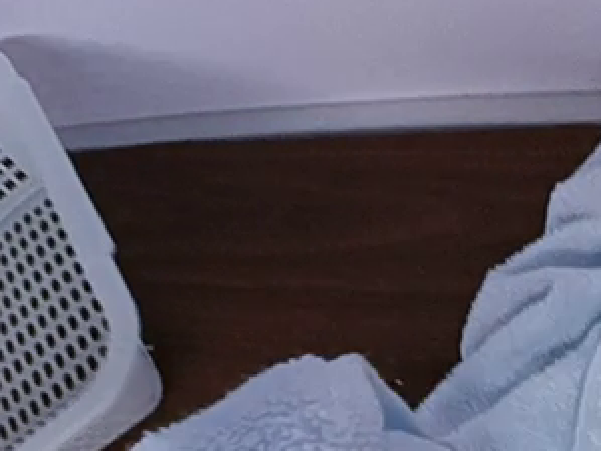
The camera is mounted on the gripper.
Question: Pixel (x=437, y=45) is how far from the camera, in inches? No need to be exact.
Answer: It's roughly 14 inches from the lens.

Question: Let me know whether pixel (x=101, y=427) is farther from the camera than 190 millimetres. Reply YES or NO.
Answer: YES

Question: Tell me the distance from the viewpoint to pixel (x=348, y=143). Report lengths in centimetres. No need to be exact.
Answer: That's 39 centimetres.

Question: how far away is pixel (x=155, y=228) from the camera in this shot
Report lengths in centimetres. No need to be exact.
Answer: Somewhere near 41 centimetres.

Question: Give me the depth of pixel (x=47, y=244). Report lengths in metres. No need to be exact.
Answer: Close to 0.42 metres.

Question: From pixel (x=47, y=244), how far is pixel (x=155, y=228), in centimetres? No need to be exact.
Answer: That's roughly 8 centimetres.

